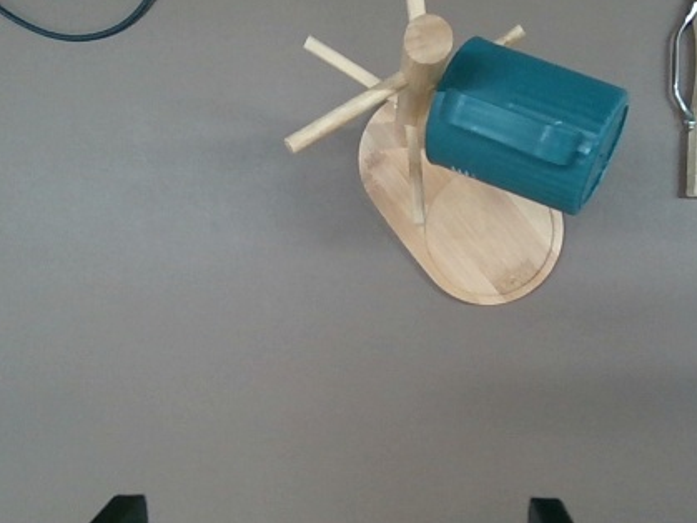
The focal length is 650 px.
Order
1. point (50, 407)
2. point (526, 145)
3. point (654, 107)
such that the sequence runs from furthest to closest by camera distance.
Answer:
point (50, 407) > point (654, 107) > point (526, 145)

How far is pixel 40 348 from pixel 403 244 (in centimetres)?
36.4

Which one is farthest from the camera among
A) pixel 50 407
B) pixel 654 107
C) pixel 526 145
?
pixel 50 407

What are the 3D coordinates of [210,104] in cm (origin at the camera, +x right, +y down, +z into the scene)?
(-12.9, -14.7, 61.7)

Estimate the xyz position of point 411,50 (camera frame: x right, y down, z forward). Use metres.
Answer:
(0.031, -0.103, 0.321)

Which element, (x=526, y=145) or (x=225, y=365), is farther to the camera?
(x=225, y=365)

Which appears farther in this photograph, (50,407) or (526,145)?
(50,407)

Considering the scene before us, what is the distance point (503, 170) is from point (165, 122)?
373mm

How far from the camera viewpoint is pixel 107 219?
24.62 inches

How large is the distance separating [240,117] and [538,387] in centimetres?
38.1

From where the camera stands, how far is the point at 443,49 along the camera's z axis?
318 millimetres

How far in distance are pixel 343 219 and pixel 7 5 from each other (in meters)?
0.373

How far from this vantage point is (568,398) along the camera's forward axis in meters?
0.604

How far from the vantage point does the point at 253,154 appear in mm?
616

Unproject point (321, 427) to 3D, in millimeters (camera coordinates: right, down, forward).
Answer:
(-25, 160, 618)

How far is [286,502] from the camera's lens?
62.2 centimetres

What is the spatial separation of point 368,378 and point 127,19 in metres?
0.406

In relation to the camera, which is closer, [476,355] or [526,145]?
[526,145]

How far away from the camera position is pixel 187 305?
2.044 feet

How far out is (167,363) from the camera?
62.5cm

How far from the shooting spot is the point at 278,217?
2.021ft

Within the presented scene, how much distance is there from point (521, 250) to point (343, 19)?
27.1 centimetres

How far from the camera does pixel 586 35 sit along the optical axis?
1.950ft
